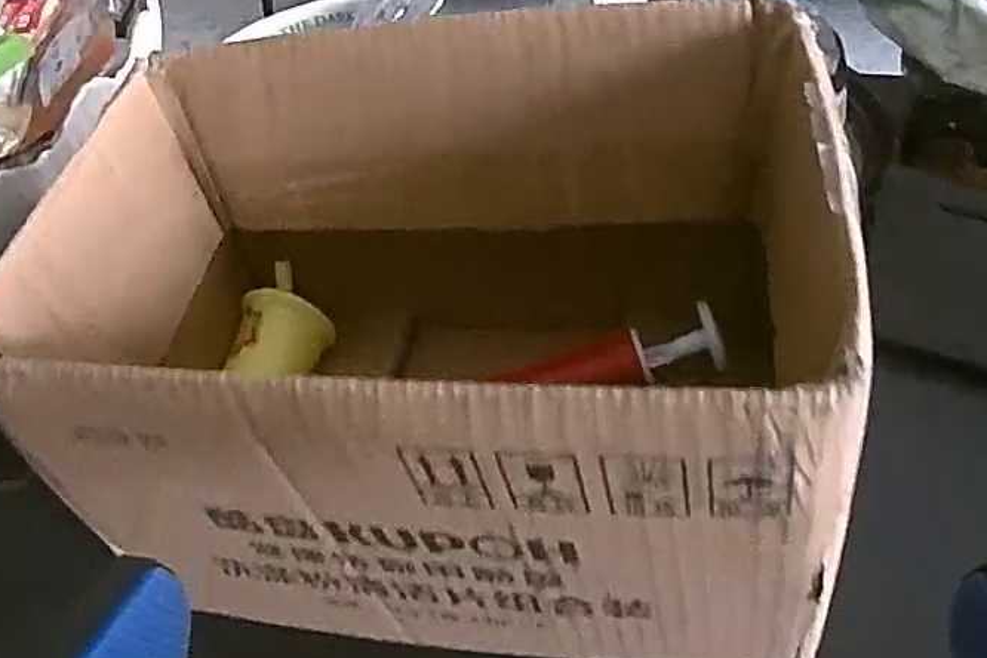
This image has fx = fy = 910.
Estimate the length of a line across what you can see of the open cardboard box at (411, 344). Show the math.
Actual span ≈ 20.0 cm
Opposite edges: (405, 641), (418, 21)
Span in pixels = √((418 - 405)² + (641 - 21)²) = 620 px
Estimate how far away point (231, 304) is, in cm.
34.4
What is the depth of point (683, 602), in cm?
22.9
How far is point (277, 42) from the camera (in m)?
0.29
